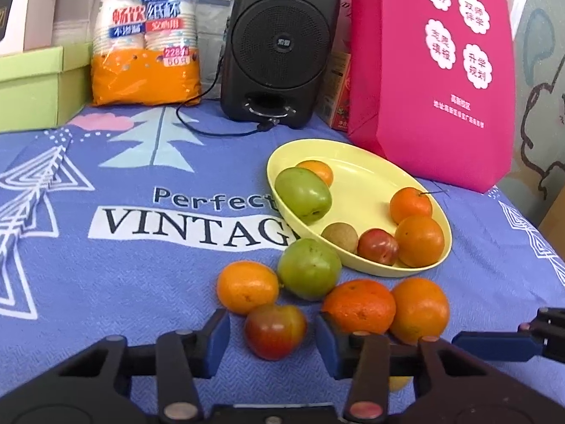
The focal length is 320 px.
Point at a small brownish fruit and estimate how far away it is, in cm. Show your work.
Position in the image: (340, 237)
Endpoints: (326, 226), (357, 243)
Size in pixels = sqrt((357 - 326)^2 + (243 - 226)^2) = 35 px
True size ≈ 2.5 cm
Distance from the camera = focal length * true size / size in pixels = 320 * 2.5 / 35 = 22.9 cm
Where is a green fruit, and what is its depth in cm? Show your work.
Position in the image: (309, 267)
Endpoints: (283, 252), (334, 286)
Size in pixels = sqrt((334 - 283)^2 + (286 - 252)^2) = 61 px
True size ≈ 3.4 cm
Distance from the camera = focal length * true size / size in pixels = 320 * 3.4 / 61 = 17.8 cm
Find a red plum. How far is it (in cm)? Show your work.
Position in the image: (275, 331)
Endpoints: (244, 327), (305, 336)
Size in pixels = sqrt((305 - 244)^2 + (336 - 327)^2) = 62 px
True size ≈ 3.1 cm
Distance from the camera = focal length * true size / size in pixels = 320 * 3.1 / 62 = 16.0 cm
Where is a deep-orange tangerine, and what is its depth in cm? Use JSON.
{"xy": [360, 306], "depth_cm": 16.0}
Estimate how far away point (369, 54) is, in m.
0.312
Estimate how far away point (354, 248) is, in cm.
22.1
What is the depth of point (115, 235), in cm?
19.2
